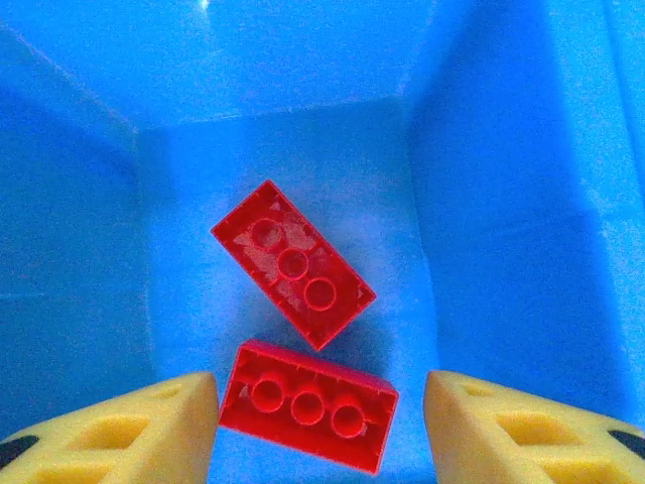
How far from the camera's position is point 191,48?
128 mm

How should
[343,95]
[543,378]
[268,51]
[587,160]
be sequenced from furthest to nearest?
[343,95]
[268,51]
[543,378]
[587,160]

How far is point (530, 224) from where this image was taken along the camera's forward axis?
0.293 feet

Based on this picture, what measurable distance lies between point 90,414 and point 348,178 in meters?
0.14

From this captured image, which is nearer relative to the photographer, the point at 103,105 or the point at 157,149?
the point at 103,105

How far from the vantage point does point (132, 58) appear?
0.422 ft

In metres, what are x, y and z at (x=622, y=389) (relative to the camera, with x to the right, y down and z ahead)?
(0.053, 0.025, 0.068)

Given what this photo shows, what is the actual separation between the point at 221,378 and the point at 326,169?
10.4cm

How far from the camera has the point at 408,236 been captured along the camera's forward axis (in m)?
0.18

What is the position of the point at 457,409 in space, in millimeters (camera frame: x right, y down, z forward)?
(26, 31, 73)

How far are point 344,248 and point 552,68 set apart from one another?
0.11m

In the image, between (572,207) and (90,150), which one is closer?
(572,207)

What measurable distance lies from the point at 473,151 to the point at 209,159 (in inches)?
4.54

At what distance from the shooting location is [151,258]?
175 millimetres

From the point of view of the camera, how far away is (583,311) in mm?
75

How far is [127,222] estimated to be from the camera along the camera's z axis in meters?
0.17

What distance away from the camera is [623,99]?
7.1cm
